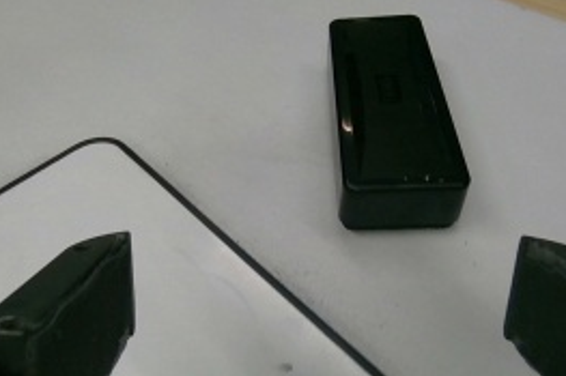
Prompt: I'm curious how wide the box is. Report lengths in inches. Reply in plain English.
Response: That'd be about 1.9 inches.

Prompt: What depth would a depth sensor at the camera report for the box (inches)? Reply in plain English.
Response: That's 7.8 inches.

